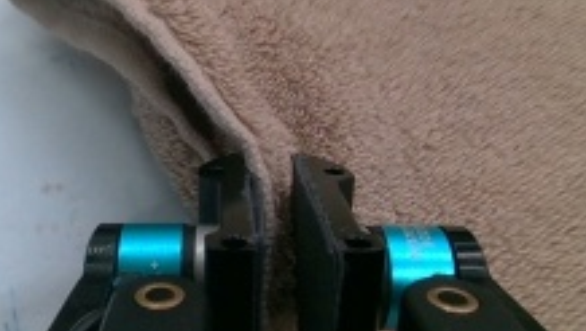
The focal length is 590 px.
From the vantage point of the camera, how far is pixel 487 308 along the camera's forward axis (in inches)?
2.87

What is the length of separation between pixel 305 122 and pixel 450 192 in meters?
0.032

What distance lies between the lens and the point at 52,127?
123 millimetres

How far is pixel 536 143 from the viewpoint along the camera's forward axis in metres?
0.139

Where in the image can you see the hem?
[275,157]

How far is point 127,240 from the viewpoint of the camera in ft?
0.264

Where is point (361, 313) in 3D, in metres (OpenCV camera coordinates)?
(0.009, 0.020, 0.078)

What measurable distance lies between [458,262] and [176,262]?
38 millimetres

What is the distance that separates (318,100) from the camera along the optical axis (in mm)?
127

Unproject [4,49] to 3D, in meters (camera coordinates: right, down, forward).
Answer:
(-0.069, -0.028, 0.131)

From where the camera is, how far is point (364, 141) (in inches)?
4.84

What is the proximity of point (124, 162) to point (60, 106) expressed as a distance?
0.024 metres

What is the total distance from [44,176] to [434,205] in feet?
0.259

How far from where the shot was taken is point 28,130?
0.399 feet

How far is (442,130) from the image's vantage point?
13.4 centimetres
